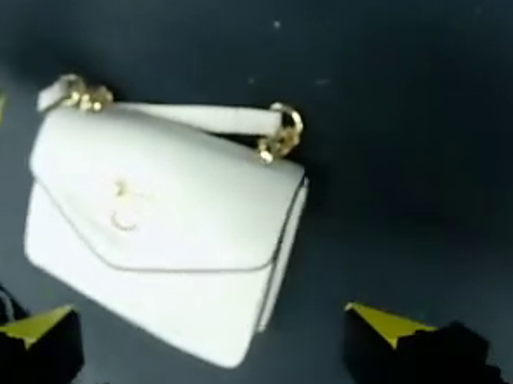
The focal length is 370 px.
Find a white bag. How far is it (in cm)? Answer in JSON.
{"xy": [167, 221], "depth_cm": 22.0}
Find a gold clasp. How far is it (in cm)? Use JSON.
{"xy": [272, 146], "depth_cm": 22.1}
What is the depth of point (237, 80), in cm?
24.9
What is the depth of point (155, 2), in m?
0.268
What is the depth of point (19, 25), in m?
0.339
